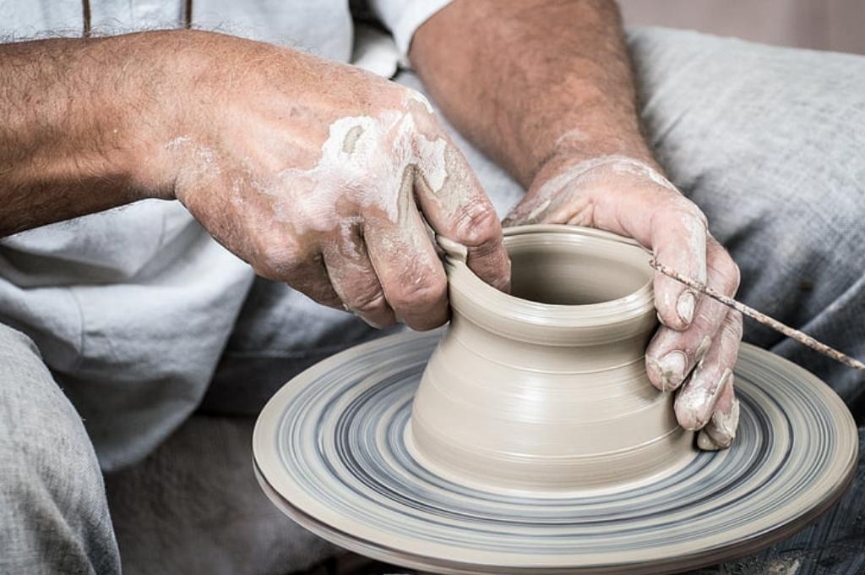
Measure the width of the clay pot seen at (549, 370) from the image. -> about 12.0 centimeters
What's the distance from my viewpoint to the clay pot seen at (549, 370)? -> about 75.8 centimeters
